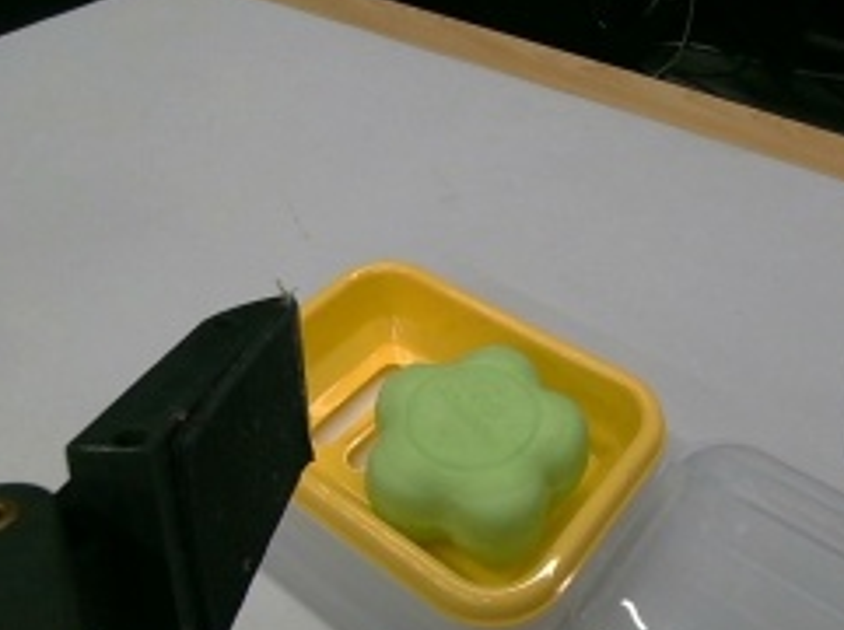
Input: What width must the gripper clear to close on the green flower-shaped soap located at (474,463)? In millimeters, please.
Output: roughly 60 mm
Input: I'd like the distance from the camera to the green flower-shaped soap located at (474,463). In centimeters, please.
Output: Somewhere near 20.6 cm.
